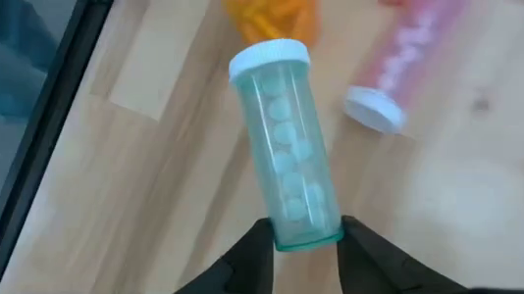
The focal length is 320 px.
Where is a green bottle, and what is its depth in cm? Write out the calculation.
Location: (288, 147)
Opposite edges: (264, 41), (305, 249)
Size in pixels = √((305 − 264)² + (249 − 41)²) = 212 px
True size ≈ 6.4 cm
Distance from the camera = focal length × true size ÷ size in pixels = 320 × 6.4 ÷ 212 = 9.7 cm
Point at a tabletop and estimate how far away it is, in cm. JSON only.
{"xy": [465, 196], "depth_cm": 13.7}
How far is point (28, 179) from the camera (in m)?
0.175
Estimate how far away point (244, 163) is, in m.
0.155
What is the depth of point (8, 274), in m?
0.174
